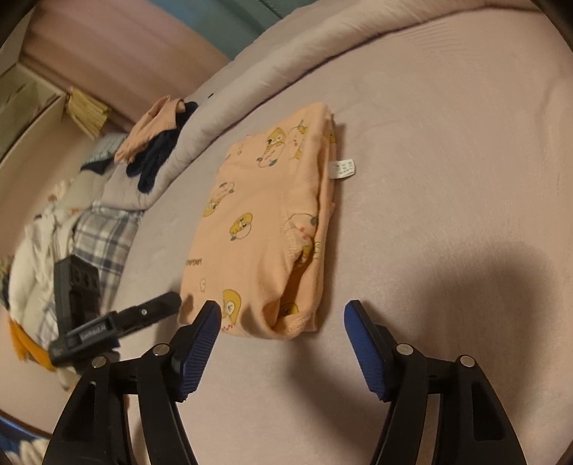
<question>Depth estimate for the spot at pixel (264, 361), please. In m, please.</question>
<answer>0.160 meters or so.</answer>
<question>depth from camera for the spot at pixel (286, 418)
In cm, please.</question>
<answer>That's 12.1 centimeters.</answer>
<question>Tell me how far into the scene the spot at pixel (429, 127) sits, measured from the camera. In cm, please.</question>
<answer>Its depth is about 15.6 centimeters.</answer>
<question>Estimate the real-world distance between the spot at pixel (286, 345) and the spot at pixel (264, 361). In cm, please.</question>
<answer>About 2.5 centimeters apart.</answer>
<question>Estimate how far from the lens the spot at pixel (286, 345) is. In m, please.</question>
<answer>It's about 0.155 meters away.</answer>
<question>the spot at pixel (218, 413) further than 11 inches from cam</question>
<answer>No</answer>
